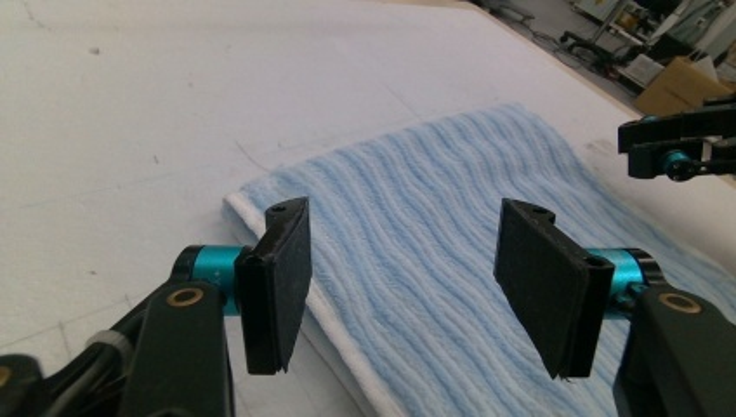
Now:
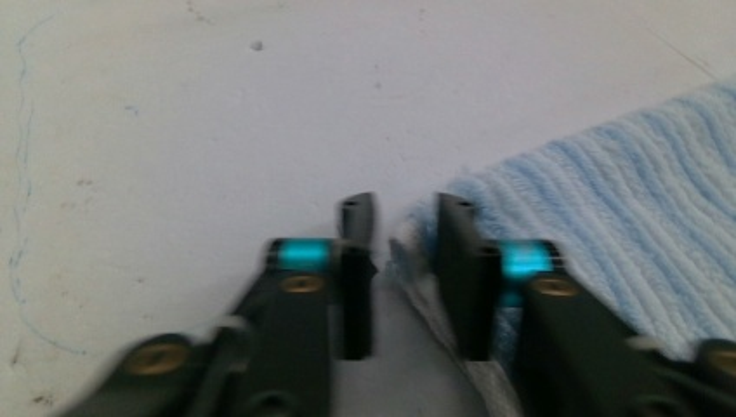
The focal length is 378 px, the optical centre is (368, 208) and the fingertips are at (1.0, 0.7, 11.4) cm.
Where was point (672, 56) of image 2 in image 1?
[393, 98]
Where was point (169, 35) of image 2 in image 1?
[8, 32]
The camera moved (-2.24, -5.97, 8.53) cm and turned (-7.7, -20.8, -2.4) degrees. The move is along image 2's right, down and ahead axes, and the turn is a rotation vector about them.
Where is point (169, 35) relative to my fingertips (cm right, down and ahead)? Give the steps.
Match in image 1: (8, 32)
Lens distortion: small
With the camera's turn undone = (8, 32) rotated by (7.7, 20.8, 2.4) degrees = (202, 4)
Disparity in x = 202 - 169 = 33 px
Pixels from centre = 202 - 368 = -166 px
Depth = (focal length * move right - pixels from centre * move ahead) / disparity = (378 * (-2.24) - (-166) * 8.53) / 33 = (-846.72 - (-1415.98)) / 33 = 569.26 / 33 = 17.3 cm
Right of the camera = (x - centre x) * depth / focal length = (169 - 368) * 17.3 / 378 = -9.1 cm
Down from the camera = (y - centre y) * depth / focal length = (35 - 208) * 17.3 / 378 = -7.9 cm
Offset = (right, down, depth) - fingertips = (-9.1, -7.9, 17.3) - (1.0, 0.7, 11.4) = (-10.1, -8.6, 5.9) cm
Between the fingers? no
